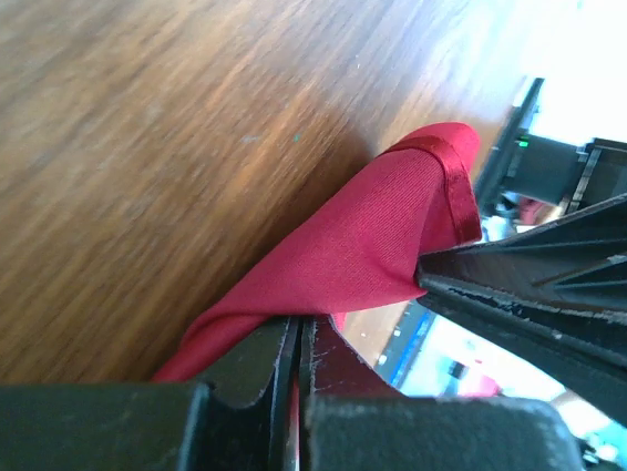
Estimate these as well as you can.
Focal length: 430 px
<question>i need the depth for the spot at (215,88)
No need to be exact.</question>
<answer>9 centimeters</answer>
<question>Compute the depth of the spot at (98,22) in camera coordinates. No need to be exact.</question>
<answer>7 centimeters</answer>
<question>Looking at this photo, what's the depth of the spot at (291,339)? No need to be exact.</question>
<answer>10 centimeters</answer>
<question>Now determine: the spot at (72,345) or the spot at (290,111), which is farther from the camera?</question>
<answer>the spot at (290,111)</answer>
<question>What's the range from the camera to the spot at (228,17)? No need to be exact.</question>
<answer>9 centimeters</answer>
